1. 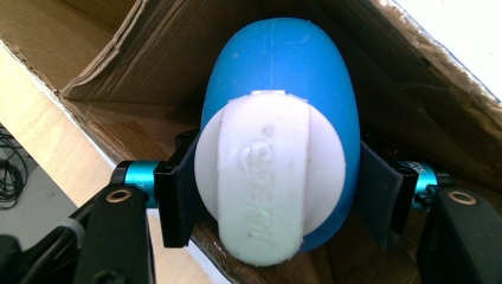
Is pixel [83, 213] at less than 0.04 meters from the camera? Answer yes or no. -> no
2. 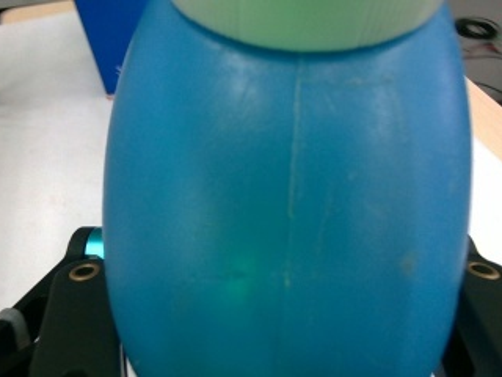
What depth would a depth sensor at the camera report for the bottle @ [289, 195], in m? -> 0.049
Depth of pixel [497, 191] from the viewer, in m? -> 0.331
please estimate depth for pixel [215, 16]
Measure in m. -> 0.049
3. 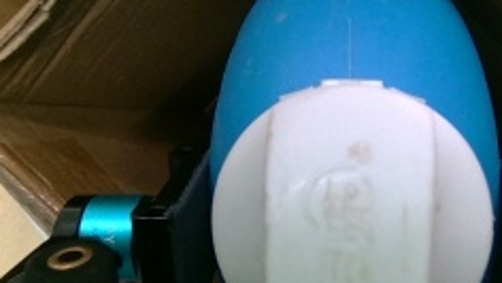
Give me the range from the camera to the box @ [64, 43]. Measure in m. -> 0.101
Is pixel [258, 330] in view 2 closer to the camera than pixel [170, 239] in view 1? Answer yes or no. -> yes
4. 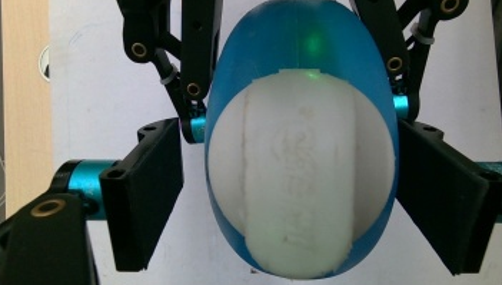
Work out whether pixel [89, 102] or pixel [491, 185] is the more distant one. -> pixel [89, 102]
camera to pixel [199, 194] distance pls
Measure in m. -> 0.353
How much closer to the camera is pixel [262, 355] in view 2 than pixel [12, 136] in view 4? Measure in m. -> 0.367
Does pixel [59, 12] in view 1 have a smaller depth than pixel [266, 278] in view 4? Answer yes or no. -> yes
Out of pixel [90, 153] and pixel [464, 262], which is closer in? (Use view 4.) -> pixel [464, 262]
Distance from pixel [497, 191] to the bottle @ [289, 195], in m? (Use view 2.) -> 0.358
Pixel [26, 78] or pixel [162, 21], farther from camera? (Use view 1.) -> pixel [26, 78]
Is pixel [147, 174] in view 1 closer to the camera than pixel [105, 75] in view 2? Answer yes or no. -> yes
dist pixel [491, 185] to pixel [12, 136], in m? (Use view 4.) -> 0.515
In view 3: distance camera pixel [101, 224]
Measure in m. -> 0.078
